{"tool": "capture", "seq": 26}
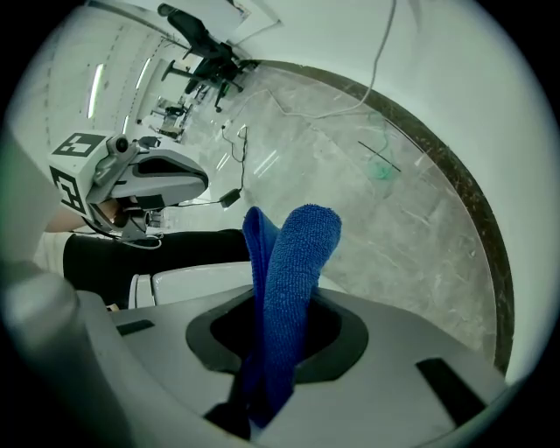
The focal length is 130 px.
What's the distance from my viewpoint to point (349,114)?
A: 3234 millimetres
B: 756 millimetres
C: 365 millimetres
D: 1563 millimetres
C
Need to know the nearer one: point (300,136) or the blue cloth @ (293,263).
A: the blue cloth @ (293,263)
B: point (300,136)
A
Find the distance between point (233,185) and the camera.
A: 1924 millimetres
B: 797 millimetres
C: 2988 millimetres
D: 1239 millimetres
B
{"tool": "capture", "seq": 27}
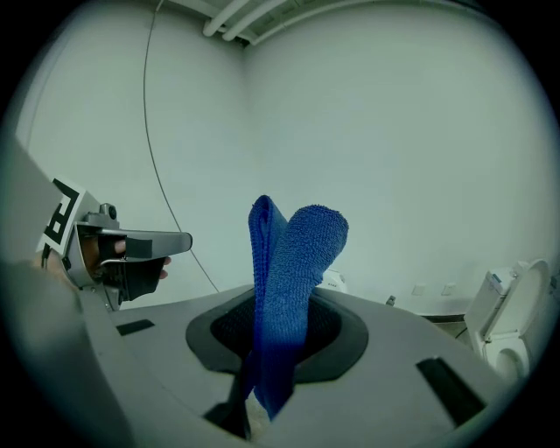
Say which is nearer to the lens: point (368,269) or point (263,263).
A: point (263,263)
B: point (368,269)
A
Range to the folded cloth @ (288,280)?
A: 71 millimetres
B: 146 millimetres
A
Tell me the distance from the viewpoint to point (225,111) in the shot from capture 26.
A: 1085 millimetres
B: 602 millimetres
A
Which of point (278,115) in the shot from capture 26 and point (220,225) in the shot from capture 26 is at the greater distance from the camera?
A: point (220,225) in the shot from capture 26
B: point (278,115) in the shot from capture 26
A
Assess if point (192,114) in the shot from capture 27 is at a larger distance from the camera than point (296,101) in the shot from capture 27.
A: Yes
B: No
B
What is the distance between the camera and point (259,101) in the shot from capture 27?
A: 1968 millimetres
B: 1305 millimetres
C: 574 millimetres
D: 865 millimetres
D
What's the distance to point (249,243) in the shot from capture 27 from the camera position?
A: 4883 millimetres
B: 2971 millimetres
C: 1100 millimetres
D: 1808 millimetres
C
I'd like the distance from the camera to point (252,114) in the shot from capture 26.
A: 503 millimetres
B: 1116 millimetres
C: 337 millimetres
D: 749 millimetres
D
